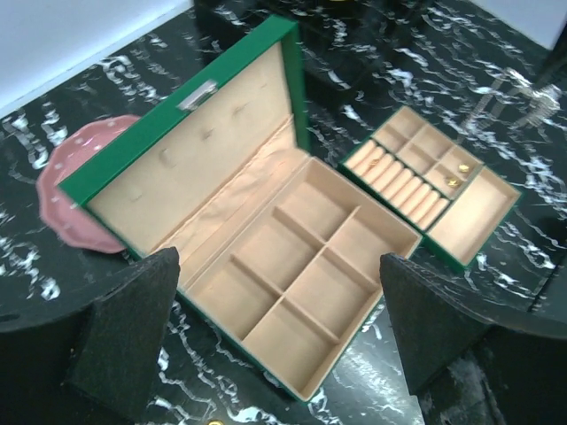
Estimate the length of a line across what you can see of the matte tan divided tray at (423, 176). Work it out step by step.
Physical span ~ 21.0 cm
Edges: (370, 138), (491, 232)
Span in pixels = sqrt((491 - 370)**2 + (232 - 138)**2) = 153 px
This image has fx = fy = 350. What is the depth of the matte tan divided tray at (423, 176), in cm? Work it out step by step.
Distance = focal length * physical span / span in pixels = 350 * 21.0 / 153 = 48.0 cm
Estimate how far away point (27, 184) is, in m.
0.458
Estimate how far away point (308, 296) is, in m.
0.424
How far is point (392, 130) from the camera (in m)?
0.519
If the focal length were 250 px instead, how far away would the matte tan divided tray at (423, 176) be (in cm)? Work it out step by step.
Distance = focal length * physical span / span in pixels = 250 * 21.0 / 153 = 34.3 cm
